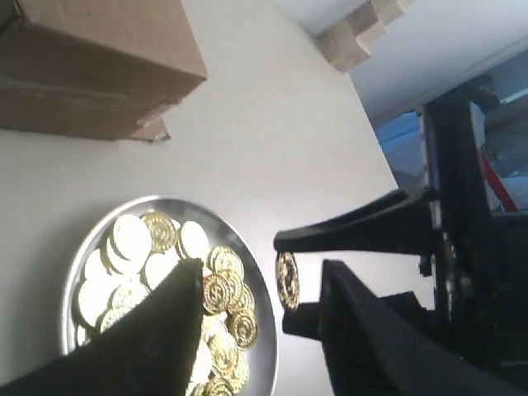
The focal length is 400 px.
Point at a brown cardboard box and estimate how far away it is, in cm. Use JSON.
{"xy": [96, 69], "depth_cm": 23.8}
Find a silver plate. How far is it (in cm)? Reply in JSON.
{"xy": [262, 356], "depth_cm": 36.0}
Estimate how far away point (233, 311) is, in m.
0.358
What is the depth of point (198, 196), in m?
0.391
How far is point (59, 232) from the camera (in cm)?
26.9
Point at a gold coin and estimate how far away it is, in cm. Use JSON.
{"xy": [242, 326], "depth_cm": 35.9}
